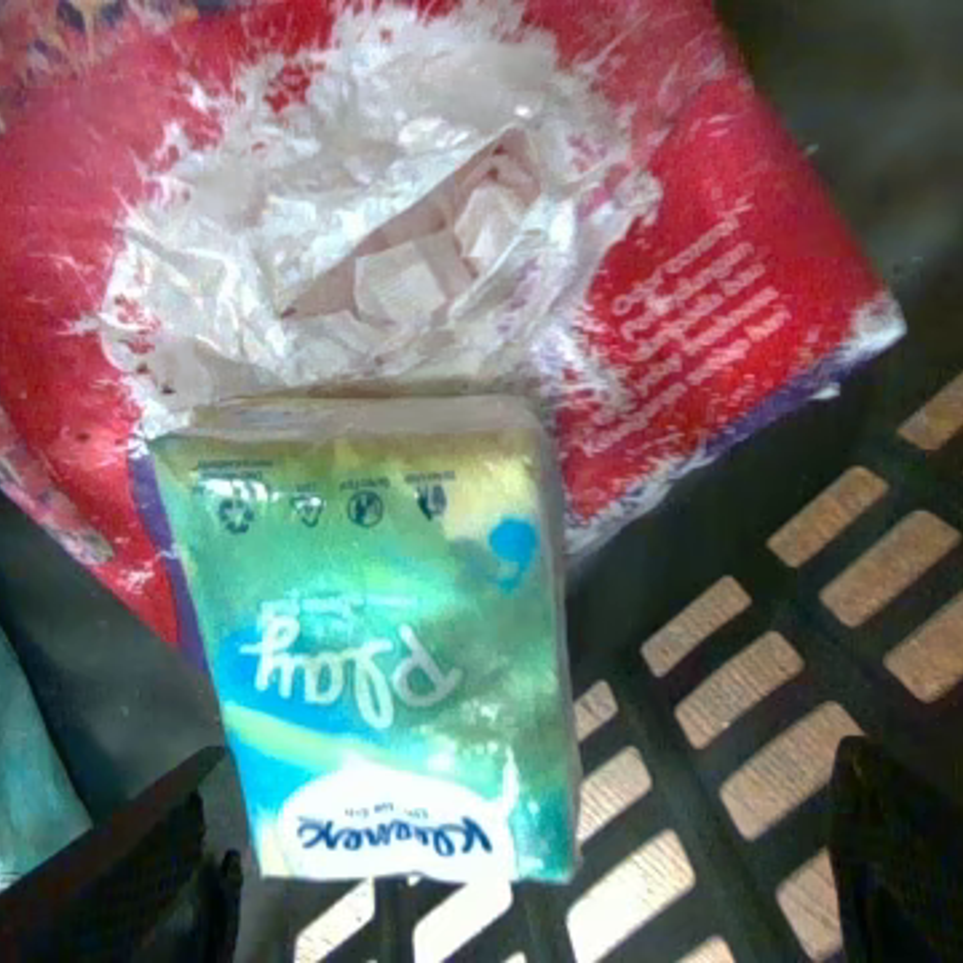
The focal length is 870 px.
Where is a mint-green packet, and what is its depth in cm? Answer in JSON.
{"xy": [365, 512], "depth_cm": 10.6}
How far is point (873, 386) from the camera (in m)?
0.194
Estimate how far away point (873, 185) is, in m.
0.187
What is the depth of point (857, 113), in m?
0.182
